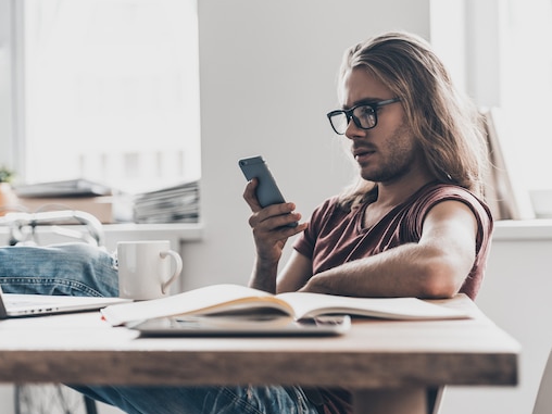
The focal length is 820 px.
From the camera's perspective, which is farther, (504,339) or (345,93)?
(345,93)

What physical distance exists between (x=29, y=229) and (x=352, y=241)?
1189 millimetres

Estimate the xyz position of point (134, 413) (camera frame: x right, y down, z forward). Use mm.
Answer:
(-216, 315, 1256)

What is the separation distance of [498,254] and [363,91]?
2.22 feet

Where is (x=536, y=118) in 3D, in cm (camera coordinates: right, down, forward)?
(79, -27, 248)

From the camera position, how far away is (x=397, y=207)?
1607mm

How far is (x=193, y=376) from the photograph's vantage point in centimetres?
69

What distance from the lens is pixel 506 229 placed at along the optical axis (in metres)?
2.09

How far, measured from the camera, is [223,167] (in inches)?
90.9

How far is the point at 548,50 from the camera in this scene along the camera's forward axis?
8.15 ft

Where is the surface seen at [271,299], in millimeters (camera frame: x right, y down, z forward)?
(-5, 95, 844)

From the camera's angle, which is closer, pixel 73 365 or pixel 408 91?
pixel 73 365

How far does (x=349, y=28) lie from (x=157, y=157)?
922 mm

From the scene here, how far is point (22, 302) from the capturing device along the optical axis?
1.15 meters

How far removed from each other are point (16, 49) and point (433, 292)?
2233mm

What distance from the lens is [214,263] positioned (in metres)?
2.32

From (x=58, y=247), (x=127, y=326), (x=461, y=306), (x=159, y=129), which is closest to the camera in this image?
(x=127, y=326)

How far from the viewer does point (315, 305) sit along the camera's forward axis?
89 cm

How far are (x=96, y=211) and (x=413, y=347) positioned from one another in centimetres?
198

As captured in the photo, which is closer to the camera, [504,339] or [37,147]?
[504,339]

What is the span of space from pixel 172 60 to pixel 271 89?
687mm

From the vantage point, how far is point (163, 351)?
69 cm

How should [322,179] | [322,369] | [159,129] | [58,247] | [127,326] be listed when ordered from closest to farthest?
[322,369] < [127,326] < [58,247] < [322,179] < [159,129]
